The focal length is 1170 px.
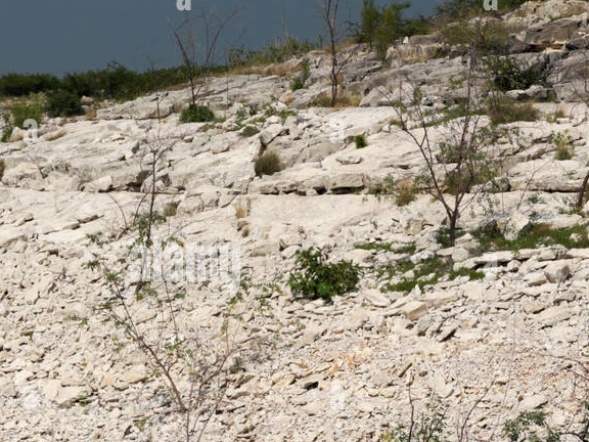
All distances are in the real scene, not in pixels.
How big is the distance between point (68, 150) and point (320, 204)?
25.3 ft

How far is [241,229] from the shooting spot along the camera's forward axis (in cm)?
2153

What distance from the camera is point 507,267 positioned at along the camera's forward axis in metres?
18.0

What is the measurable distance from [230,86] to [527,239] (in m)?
16.5

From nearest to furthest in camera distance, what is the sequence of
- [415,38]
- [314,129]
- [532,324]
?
[532,324] → [314,129] → [415,38]

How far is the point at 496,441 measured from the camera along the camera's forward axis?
46.6 feet

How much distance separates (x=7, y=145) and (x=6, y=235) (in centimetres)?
740

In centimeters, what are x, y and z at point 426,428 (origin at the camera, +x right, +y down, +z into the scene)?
(155, 244, 1379)

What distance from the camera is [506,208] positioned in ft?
67.6

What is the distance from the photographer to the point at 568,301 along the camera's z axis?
54.7 ft

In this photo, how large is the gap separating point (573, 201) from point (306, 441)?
302 inches

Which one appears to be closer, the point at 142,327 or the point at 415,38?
the point at 142,327

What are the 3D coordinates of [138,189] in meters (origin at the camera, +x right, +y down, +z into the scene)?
(-3.26, -0.66, 24.40)

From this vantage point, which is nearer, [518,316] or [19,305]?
[518,316]

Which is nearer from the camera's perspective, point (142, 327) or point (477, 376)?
point (477, 376)

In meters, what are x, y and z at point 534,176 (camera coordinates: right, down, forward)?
(4.24, -0.77, 21.43)

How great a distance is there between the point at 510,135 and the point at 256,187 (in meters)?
4.98

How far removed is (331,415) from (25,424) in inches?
175

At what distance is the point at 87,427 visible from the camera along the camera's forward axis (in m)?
16.1

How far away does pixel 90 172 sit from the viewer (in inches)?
1003

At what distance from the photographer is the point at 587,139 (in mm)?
22459

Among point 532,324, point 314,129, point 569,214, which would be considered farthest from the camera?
point 314,129

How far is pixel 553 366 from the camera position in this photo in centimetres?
1520
